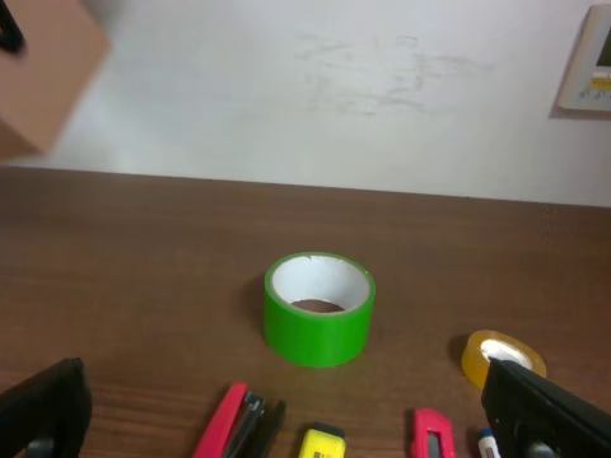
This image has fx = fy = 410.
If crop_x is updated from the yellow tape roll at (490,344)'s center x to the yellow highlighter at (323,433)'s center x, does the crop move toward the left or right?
Left
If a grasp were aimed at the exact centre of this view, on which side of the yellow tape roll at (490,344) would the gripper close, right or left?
Left
